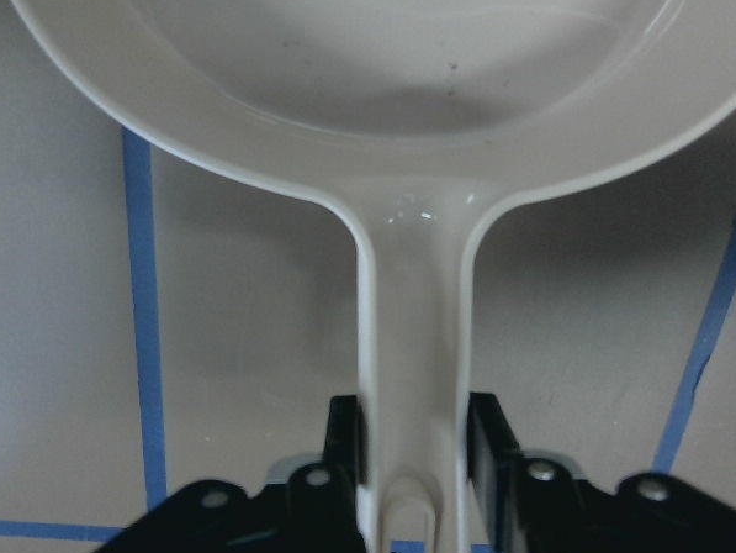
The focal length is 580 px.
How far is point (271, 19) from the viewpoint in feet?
0.63

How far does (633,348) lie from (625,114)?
0.12 meters

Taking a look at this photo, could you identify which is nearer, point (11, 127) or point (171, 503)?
point (171, 503)

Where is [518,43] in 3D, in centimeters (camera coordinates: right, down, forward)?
(5.2, -8.0, 19.8)

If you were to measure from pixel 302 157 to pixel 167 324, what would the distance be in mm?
104

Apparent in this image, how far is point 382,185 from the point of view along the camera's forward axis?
0.17 m

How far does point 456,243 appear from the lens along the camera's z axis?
0.16 meters

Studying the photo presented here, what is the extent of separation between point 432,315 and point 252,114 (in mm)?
96

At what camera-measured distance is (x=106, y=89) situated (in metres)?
0.15

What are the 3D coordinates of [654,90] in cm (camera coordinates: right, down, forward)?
(8.9, -5.8, 17.9)

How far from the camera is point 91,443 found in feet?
0.86

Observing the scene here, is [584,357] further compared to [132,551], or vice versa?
[584,357]

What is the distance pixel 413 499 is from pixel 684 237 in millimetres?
156

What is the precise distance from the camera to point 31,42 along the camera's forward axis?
20.1cm

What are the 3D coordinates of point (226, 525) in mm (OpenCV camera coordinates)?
(-24, 43, 99)

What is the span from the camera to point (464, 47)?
19.8 centimetres

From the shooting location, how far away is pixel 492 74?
0.20 metres

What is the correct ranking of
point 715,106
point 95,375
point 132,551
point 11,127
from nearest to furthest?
point 132,551 < point 715,106 < point 11,127 < point 95,375

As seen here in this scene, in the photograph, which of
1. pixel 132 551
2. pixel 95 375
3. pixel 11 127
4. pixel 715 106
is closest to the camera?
pixel 132 551

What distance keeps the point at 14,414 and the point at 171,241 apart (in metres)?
0.11

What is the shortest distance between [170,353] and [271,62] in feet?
0.42

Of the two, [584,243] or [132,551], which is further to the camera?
[584,243]

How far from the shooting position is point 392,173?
0.17 meters
